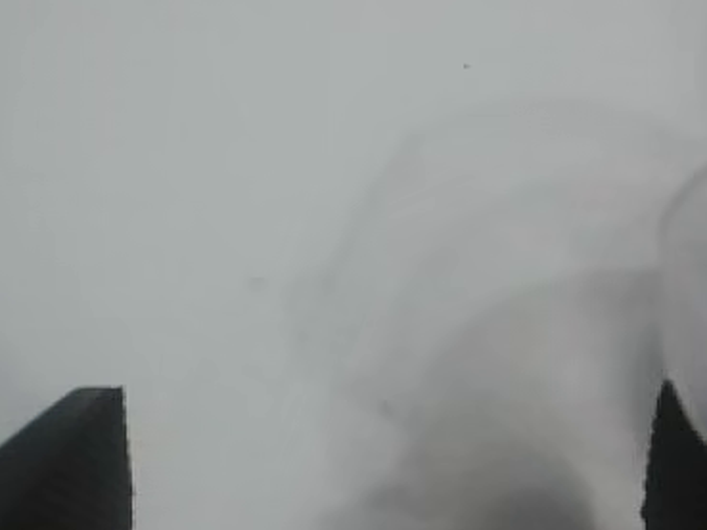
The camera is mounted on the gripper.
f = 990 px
Find which of pixel (x=48, y=207) and pixel (x=269, y=303) lies farther from the camera.
A: pixel (x=48, y=207)
B: pixel (x=269, y=303)

A

Looking at this photo, what's the depth of pixel (x=48, y=211)?
A: 11 centimetres
B: 5 centimetres
C: 23 centimetres

C

Identify the one closer to the camera: pixel (x=602, y=398) or pixel (x=571, y=83).
A: pixel (x=571, y=83)
B: pixel (x=602, y=398)

B

